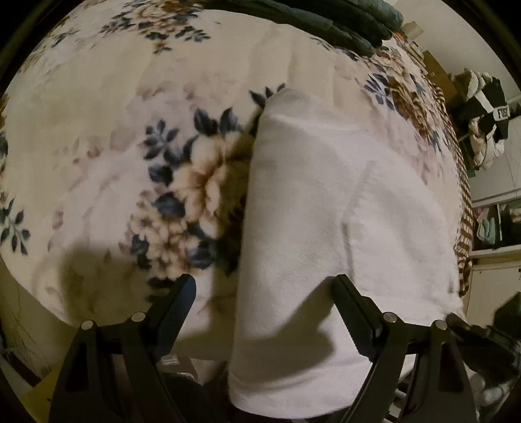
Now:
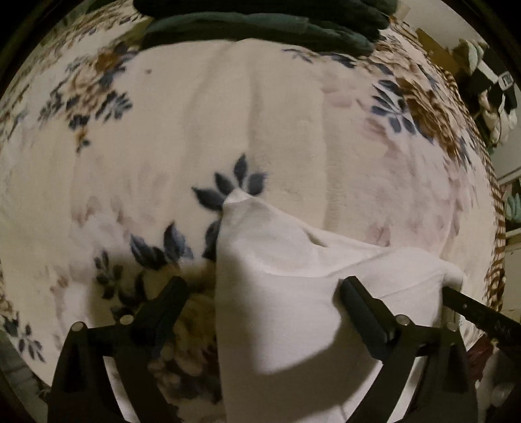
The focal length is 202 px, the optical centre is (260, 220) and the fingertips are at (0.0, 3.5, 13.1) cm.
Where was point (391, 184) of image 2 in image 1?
[372, 129]
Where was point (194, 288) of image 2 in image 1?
[234, 157]
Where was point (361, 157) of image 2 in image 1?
[353, 108]
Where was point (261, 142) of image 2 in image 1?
[295, 81]
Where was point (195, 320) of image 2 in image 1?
[229, 184]
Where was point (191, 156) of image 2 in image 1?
[252, 75]
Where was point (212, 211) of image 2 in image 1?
[259, 106]
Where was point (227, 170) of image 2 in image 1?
[273, 88]
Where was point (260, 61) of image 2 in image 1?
[297, 39]
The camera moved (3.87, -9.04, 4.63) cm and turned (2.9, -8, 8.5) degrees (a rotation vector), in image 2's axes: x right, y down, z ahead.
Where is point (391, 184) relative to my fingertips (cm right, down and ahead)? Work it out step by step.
In image 1: (372, 129)
Lens distortion: too large to triangulate
Estimated depth: about 13.5 cm
Right of the camera: about 10.5 cm
Down from the camera: about -2.9 cm
Offset = (right, down, depth) - fingertips = (10.5, -2.9, 13.5) - (0.0, 3.5, 13.1) = (10.5, -6.4, 0.4) cm
Is that point where the fingertips would close? no
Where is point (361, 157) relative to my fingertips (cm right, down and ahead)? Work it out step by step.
In image 1: (353, 108)
Lens distortion: too large to triangulate
Estimated depth: about 13.4 cm
Right of the camera: about 7.7 cm
Down from the camera: about -4.7 cm
Offset = (right, down, depth) - fingertips = (7.7, -4.7, 13.4) - (0.0, 3.5, 13.1) = (7.7, -8.2, 0.3) cm
Is that point where the fingertips would close? no
